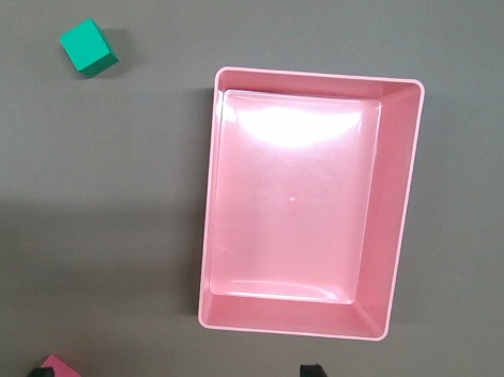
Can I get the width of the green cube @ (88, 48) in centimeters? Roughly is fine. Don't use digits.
five centimetres
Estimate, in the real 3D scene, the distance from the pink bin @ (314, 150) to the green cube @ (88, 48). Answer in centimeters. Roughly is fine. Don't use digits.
thirty-three centimetres
